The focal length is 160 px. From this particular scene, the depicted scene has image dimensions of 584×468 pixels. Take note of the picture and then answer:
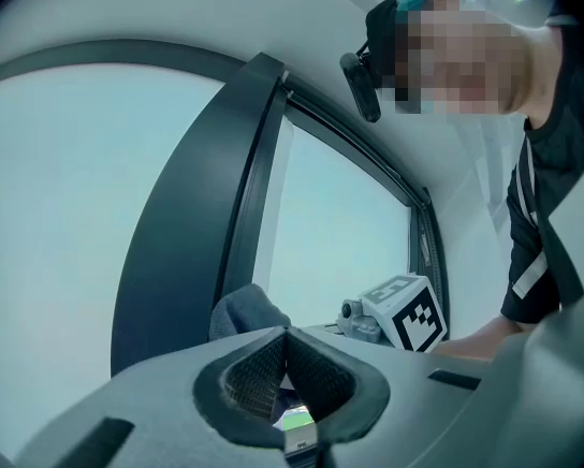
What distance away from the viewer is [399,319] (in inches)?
4.51

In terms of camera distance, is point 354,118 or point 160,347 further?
point 354,118

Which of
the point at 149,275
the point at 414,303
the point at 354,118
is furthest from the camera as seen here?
the point at 354,118

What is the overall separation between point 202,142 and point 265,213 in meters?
0.220

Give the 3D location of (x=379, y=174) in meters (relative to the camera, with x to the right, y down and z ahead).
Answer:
(0.348, -0.241, 0.596)

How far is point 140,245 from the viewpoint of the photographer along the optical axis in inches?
3.91

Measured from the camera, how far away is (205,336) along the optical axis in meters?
0.107

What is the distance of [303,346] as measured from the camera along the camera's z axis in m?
0.081

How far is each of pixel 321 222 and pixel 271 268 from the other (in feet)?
0.635

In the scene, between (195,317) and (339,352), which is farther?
(195,317)

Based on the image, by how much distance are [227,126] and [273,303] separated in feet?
1.115

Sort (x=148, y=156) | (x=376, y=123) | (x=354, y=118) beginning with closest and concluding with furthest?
1. (x=148, y=156)
2. (x=354, y=118)
3. (x=376, y=123)

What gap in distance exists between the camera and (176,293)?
106 mm

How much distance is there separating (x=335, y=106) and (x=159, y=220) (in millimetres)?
481

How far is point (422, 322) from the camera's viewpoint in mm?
114

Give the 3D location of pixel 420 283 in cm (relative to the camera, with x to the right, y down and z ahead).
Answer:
(11.9, 4.4, 12.5)

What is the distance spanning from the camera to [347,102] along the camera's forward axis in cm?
44.2

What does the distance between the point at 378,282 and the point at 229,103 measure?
65.4 centimetres

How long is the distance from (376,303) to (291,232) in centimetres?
27.5

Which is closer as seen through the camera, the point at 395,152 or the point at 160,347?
the point at 160,347

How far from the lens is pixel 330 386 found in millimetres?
62

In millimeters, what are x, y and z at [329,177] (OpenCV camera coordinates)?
(115, -176, 491)

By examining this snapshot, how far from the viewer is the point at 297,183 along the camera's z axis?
42.8 cm
